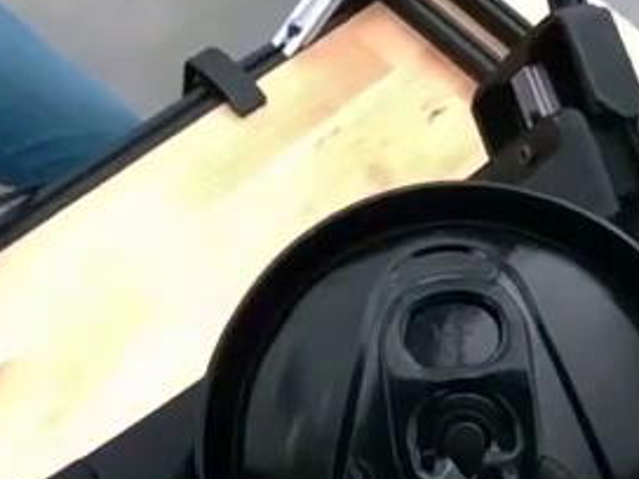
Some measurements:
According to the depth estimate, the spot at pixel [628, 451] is 77 millimeters from the camera.
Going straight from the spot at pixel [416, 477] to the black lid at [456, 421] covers 7 millimeters.
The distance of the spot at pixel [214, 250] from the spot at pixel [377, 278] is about 424 millimeters.
